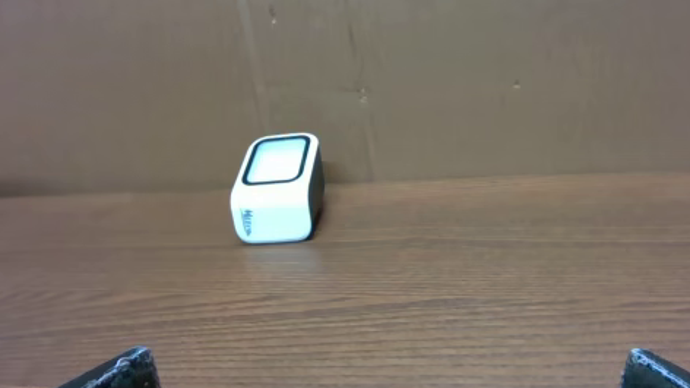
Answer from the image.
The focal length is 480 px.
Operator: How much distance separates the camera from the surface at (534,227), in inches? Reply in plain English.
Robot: From the viewpoint of this photo, the surface at (534,227) is 18.9 inches away.
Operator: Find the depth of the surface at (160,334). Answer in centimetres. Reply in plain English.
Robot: Measured from the camera, the surface at (160,334) is 42.9 centimetres away.
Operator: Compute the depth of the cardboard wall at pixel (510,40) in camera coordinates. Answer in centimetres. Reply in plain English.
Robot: The camera is separated from the cardboard wall at pixel (510,40) by 53.8 centimetres.
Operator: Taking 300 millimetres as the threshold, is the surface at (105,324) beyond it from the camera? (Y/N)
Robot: Y
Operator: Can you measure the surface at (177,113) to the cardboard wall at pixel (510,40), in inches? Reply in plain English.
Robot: The distance of the surface at (177,113) from the cardboard wall at pixel (510,40) is about 18.7 inches.
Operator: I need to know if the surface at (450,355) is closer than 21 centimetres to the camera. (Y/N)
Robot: N
